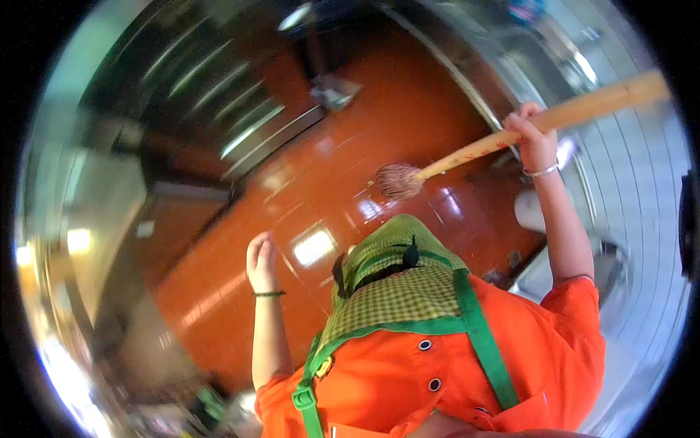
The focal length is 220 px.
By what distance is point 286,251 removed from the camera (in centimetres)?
135.1

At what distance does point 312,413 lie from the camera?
16.1cm

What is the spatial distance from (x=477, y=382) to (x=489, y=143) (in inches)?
13.49

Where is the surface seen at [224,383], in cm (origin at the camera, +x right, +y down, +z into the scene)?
(-110.7, 131.1, 127.4)

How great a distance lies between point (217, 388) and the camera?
1305 mm

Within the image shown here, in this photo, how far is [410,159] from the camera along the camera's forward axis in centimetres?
179.1

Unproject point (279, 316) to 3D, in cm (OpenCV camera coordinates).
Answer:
(-14.3, 16.7, 37.3)

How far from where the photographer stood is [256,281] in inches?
14.48

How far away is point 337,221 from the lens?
5.499 feet

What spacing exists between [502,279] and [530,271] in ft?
0.757

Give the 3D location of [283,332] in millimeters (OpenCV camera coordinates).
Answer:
(-138, 198, 369)

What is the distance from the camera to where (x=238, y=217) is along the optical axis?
127.1 cm

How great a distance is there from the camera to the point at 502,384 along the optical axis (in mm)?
121

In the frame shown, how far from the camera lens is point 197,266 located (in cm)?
125.5
